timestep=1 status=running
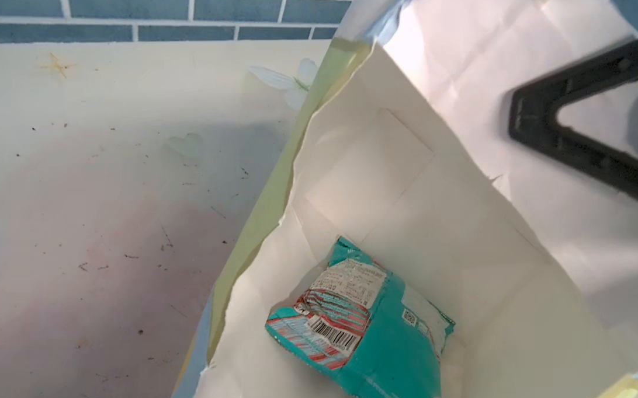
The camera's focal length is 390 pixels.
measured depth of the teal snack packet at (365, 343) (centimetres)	25
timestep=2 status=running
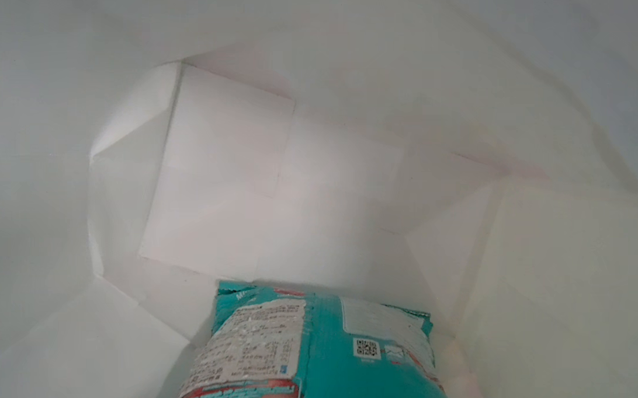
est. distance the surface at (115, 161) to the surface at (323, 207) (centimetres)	12
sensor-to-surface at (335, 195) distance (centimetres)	26
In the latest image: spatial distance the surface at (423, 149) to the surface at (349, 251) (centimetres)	8
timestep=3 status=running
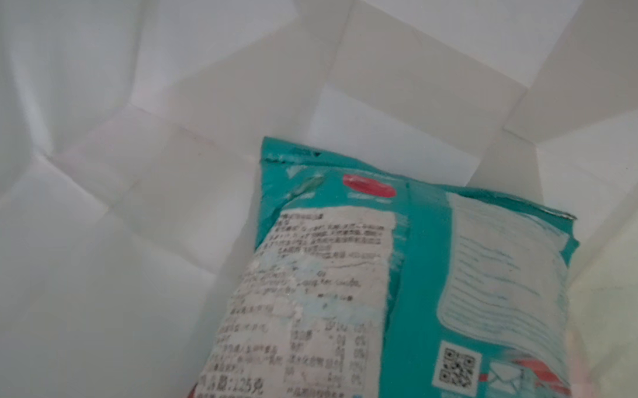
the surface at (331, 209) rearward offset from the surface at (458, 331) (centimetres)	3
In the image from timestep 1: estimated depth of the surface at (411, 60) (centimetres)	13
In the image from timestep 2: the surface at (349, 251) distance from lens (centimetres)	27
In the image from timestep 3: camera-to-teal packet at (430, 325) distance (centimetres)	12
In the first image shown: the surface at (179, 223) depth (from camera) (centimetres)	36
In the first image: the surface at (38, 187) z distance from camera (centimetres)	34
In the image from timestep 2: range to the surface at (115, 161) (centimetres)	23
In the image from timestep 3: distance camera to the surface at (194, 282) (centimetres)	14
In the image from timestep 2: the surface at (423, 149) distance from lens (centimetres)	24
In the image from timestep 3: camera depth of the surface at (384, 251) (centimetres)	13
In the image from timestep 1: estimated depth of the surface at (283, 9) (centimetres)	58
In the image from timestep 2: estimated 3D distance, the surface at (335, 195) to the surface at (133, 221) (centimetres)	12
